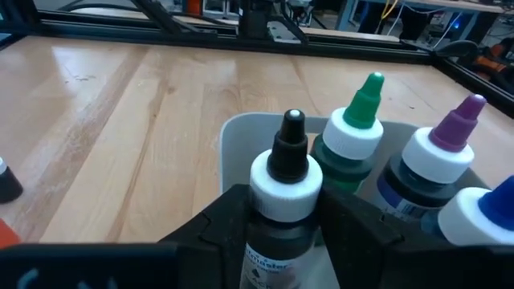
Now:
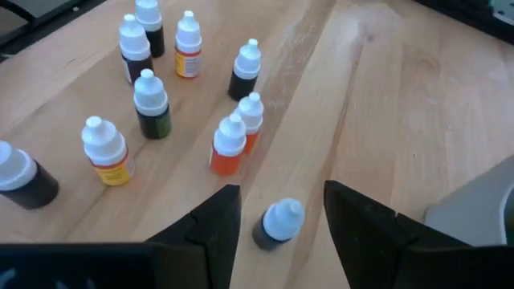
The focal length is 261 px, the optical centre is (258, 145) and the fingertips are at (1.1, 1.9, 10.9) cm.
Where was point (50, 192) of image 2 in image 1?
out of view
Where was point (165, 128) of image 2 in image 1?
out of view
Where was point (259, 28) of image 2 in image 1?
[44, 120]
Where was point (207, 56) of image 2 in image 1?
out of view
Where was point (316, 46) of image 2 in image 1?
[110, 116]
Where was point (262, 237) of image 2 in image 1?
out of view
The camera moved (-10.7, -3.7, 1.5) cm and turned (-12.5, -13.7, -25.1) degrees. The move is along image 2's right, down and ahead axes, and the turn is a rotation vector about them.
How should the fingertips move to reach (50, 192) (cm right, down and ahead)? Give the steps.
In image 1: out of view, so can't triangulate
Depth ≈ 12.8 cm
Right of the camera = (x − centre x) × depth ÷ focal length = (50 − 258) × 12.8 ÷ 261 = -10.2 cm
Down from the camera = (y − centre y) × depth ÷ focal length = (192 − 145) × 12.8 ÷ 261 = 2.3 cm
Offset = (right, down, depth) − fingertips = (-10.2, 2.3, 12.8) − (1.1, 1.9, 10.9) = (-11.3, 0.4, 1.9) cm
Between the fingers? no
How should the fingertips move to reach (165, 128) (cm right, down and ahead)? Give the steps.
In image 1: out of view, so can't triangulate
Depth ≈ 16.1 cm
Right of the camera = (x − centre x) × depth ÷ focal length = (165 − 258) × 16.1 ÷ 261 = -5.7 cm
Down from the camera = (y − centre y) × depth ÷ focal length = (128 − 145) × 16.1 ÷ 261 = -1.0 cm
Offset = (right, down, depth) − fingertips = (-5.7, -1.0, 16.1) − (1.1, 1.9, 10.9) = (-6.8, -2.9, 5.2) cm
Between the fingers? no
